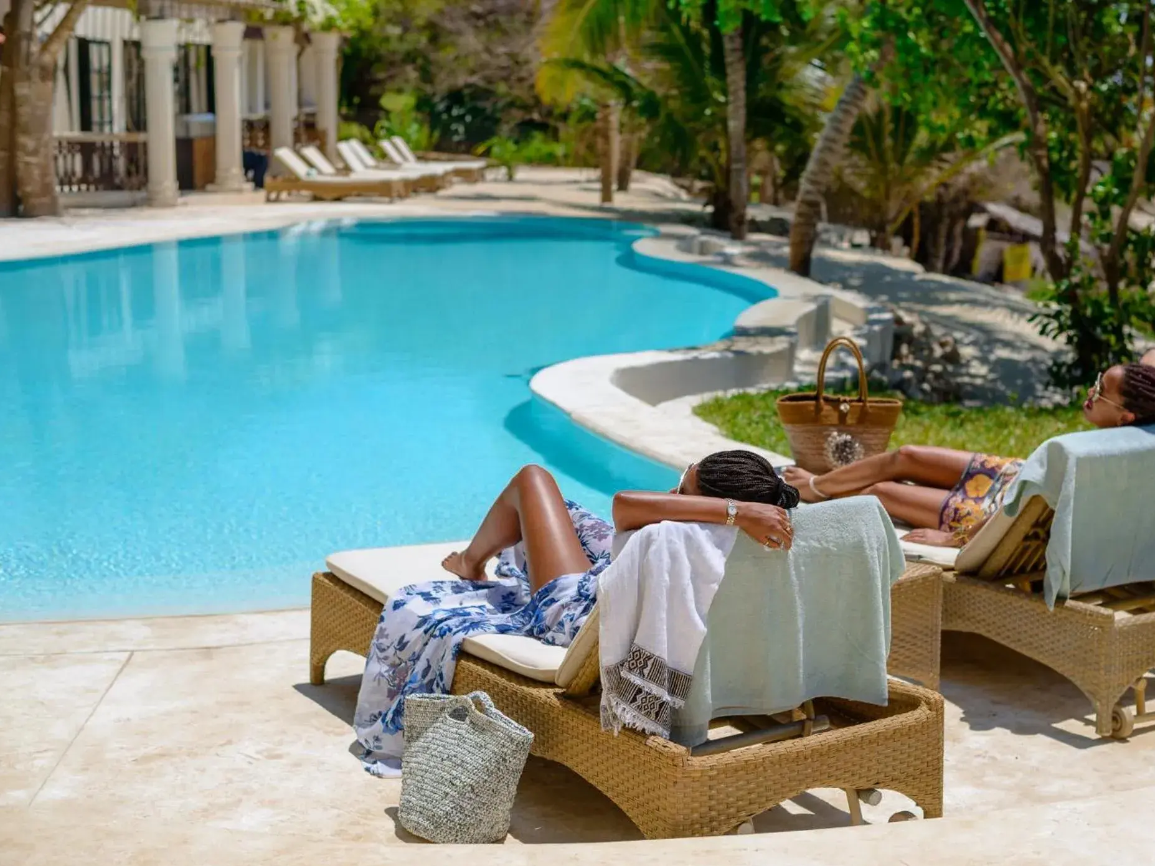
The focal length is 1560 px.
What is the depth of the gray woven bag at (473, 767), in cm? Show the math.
Edges: (473, 691), (473, 843)
Real size ≈ 33.5 cm
Size in the image = 843 - 691 = 152 px
Distance = focal length · real size / size in the image = 1560 · 33.5 / 152 = 343.8 cm
